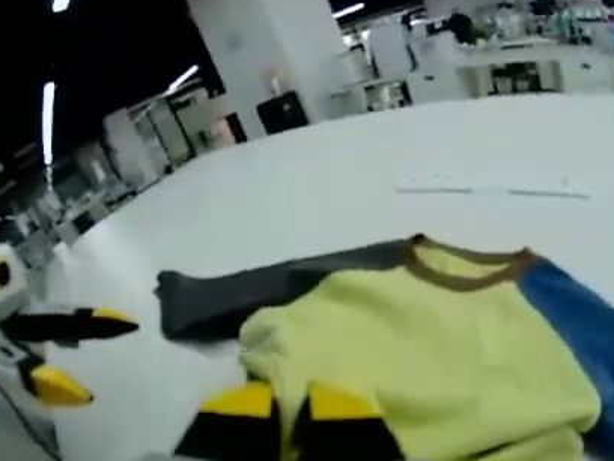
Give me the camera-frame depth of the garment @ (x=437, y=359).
0.204 metres.
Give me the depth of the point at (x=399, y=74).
2.157 metres.
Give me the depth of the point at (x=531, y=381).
0.151 metres.
